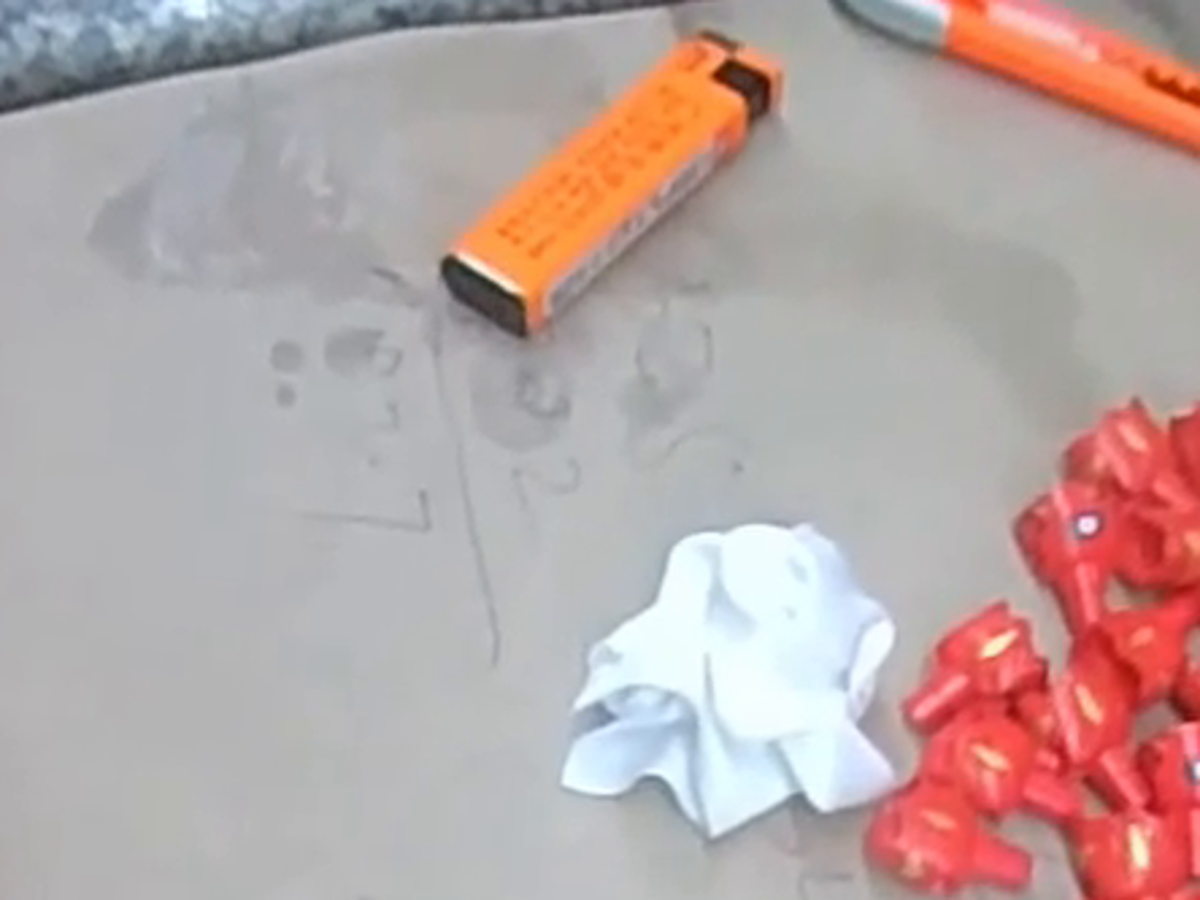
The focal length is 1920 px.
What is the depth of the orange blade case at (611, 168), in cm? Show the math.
Opposite edges: (470, 309), (757, 53)
True span ≈ 7.7 cm
Span in pixels = sqrt((757 - 470)^2 + (309 - 53)^2) = 385 px
Depth = focal length * true span / span in pixels = 1920 * 7.7 / 385 = 38.4 cm
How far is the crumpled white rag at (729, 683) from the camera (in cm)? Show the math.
Opposite edges: (561, 774), (895, 774)
True span ≈ 5.6 cm
Span in pixels = 895 - 561 = 334 px
Depth = focal length * true span / span in pixels = 1920 * 5.6 / 334 = 32.2 cm
